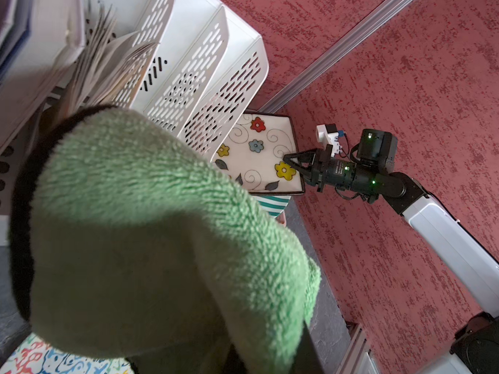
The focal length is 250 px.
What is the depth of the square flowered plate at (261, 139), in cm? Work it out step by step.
Actual size ~ 19.2 cm
Opposite edges: (258, 113), (258, 194)
Size in pixels = 194 - 113 = 81 px
Distance from the camera = focal length * actual size / size in pixels = 250 * 19.2 / 81 = 59.3 cm
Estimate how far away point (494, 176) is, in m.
0.571
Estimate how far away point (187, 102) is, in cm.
39.3
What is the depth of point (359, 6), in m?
0.622
